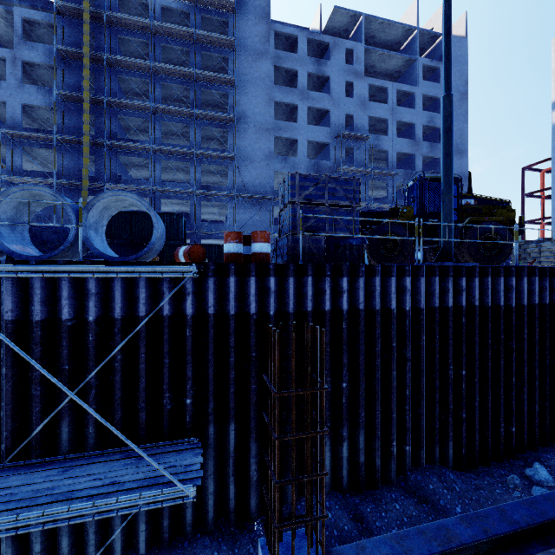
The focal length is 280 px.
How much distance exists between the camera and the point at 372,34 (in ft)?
122

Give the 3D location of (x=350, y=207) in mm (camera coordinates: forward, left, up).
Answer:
(8648, -2284, 2176)

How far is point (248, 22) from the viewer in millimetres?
30797

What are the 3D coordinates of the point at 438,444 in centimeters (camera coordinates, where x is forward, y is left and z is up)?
(822, -476, -494)

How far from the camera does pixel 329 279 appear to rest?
7.40 meters

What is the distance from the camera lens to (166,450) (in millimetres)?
6039

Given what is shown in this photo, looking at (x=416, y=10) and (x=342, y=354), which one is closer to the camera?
(x=342, y=354)

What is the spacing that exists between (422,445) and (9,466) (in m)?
10.0

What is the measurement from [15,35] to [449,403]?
140ft

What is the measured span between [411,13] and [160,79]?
3483 centimetres

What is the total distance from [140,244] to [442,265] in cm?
2298

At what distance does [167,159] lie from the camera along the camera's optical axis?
28.7 metres

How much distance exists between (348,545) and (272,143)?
33.7 m

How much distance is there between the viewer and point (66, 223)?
26500 millimetres

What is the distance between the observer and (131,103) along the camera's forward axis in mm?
26688

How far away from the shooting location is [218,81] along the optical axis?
29375 millimetres

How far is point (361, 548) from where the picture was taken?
3057 millimetres

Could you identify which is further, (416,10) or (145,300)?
(416,10)

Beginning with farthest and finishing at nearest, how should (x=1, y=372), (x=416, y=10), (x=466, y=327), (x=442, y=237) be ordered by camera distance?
(x=416, y=10), (x=442, y=237), (x=466, y=327), (x=1, y=372)

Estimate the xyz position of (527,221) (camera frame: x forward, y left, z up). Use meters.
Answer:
(40.34, -36.37, 8.13)

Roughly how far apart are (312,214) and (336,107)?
31939mm

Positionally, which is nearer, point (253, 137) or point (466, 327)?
point (466, 327)

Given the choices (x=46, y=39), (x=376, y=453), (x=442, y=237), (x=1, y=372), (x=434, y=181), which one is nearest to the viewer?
(x=1, y=372)
